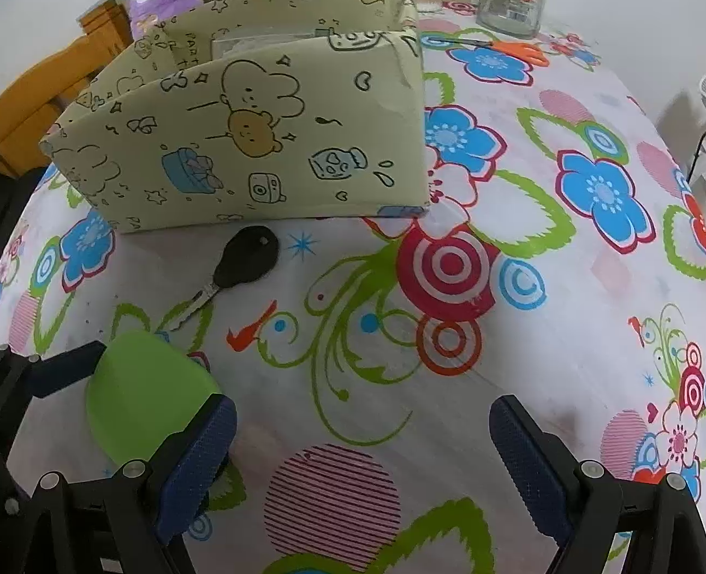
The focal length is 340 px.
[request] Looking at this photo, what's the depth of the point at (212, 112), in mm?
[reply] That's 107 mm.
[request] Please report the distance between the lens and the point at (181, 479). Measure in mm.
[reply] Looks like 67 mm.
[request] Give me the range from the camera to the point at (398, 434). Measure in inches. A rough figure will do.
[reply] Its depth is about 5 in.
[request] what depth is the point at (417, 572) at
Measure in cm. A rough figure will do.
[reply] The depth is 10 cm.
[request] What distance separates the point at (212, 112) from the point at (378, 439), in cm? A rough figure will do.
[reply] Roughly 14 cm.
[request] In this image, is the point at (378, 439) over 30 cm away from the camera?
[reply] nope
